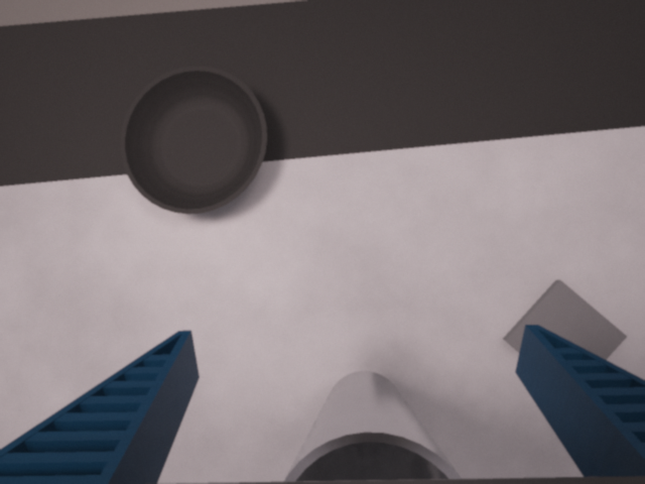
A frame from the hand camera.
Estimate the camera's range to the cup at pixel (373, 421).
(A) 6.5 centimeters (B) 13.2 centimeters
(B) 13.2 centimeters
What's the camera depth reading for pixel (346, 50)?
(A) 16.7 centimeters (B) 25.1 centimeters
(B) 25.1 centimeters
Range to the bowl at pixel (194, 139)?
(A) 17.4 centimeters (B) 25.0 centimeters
(B) 25.0 centimeters
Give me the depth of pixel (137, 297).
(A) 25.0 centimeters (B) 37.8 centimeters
(A) 25.0 centimeters
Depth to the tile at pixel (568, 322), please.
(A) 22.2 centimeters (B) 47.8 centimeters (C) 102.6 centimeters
(A) 22.2 centimeters
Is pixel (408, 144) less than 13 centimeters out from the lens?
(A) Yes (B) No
(B) No
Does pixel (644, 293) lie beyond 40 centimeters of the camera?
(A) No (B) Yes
(A) No
